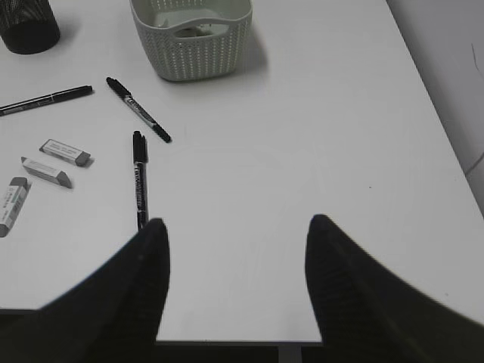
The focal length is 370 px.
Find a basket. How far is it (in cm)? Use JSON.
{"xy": [193, 39], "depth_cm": 45.1}
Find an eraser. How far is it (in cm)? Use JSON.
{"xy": [54, 175], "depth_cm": 39.6}
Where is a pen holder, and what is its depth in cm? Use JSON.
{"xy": [29, 29], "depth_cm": 52.0}
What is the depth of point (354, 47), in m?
0.573
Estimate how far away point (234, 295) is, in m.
0.341
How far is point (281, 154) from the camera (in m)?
0.443
